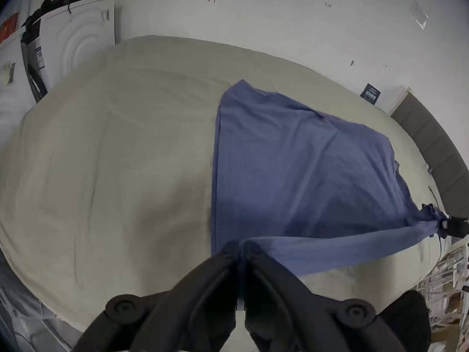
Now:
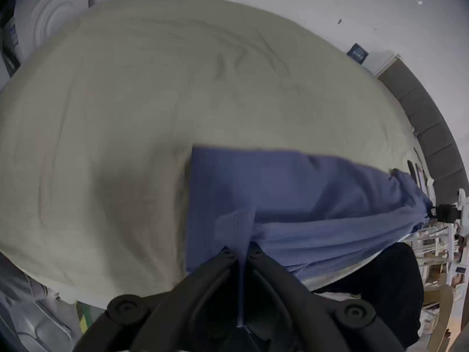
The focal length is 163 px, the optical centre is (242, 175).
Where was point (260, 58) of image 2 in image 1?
[281, 132]
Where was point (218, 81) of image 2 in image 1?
[243, 169]
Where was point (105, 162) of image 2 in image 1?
[145, 251]
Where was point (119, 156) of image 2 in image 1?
[158, 248]
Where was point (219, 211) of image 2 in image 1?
hidden
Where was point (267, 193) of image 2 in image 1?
hidden
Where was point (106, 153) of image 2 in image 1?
[145, 243]
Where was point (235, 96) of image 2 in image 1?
[259, 185]
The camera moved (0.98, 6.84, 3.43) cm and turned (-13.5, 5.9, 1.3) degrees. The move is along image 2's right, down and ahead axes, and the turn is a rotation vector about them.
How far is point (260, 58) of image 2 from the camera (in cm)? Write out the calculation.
Same point in image 1: (281, 132)
Lens distortion: too large to triangulate
Depth: about 27.7 cm
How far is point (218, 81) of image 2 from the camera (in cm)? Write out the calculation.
Same point in image 1: (243, 169)
Lens distortion: too large to triangulate
Depth: about 21.3 cm
